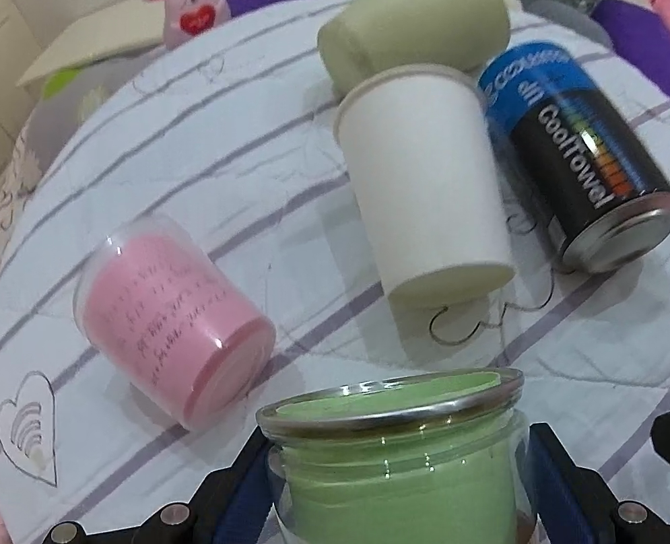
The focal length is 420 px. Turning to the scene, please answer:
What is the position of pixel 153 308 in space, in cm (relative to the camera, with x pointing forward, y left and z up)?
(13.9, 6.6, -1.1)

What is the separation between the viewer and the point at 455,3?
0.647ft

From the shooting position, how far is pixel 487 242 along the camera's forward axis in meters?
0.139

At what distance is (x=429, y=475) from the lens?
69mm

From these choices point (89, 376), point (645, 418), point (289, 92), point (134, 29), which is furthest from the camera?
point (134, 29)

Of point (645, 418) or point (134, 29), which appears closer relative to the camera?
point (645, 418)

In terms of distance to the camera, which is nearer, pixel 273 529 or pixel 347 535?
pixel 347 535

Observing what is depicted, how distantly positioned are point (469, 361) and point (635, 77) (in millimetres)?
276

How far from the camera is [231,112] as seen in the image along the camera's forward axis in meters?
0.265

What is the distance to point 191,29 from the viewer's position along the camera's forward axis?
1.753 ft

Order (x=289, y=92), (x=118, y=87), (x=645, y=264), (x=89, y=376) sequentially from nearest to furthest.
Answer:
1. (x=645, y=264)
2. (x=89, y=376)
3. (x=289, y=92)
4. (x=118, y=87)

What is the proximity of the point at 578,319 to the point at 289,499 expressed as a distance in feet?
0.491

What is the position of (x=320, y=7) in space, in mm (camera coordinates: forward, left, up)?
(325, 22, 243)

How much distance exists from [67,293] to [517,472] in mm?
254

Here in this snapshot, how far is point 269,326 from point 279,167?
11.1 centimetres

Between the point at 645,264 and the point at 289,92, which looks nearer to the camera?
the point at 645,264

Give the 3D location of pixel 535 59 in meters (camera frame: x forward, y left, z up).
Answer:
(0.168, -0.092, 0.108)

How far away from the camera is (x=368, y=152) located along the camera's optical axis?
0.529 feet

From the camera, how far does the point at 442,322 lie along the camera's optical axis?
17.7 cm

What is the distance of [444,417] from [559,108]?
0.151 m

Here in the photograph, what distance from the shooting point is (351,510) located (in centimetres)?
7.1

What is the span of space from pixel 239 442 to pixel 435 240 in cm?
11.6

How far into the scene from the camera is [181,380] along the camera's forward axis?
134 millimetres
